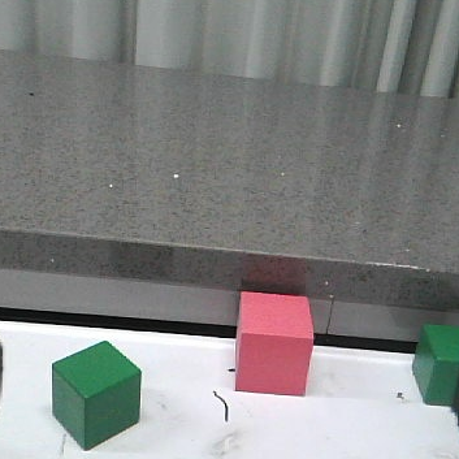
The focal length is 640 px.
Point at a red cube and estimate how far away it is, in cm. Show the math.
Position in the image: (273, 351)
Edge pixels: (270, 393), (278, 296)
Size in the image = sqrt((278 - 270)**2 + (393 - 296)**2) = 97 px
Physical size ~ 8.0 cm
Distance from the camera = focal length * physical size / size in the image = 640 * 8.0 / 97 = 52.8 cm
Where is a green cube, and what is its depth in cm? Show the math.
Position in the image: (96, 381)
Edge pixels: (54, 415), (138, 369)
Size in the image = sqrt((138 - 54)**2 + (415 - 369)**2) = 96 px
Physical size ~ 7.4 cm
Distance from the camera = focal length * physical size / size in the image = 640 * 7.4 / 96 = 49.3 cm
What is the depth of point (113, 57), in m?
1.153
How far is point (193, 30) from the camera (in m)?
1.136
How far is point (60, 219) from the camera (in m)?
0.575
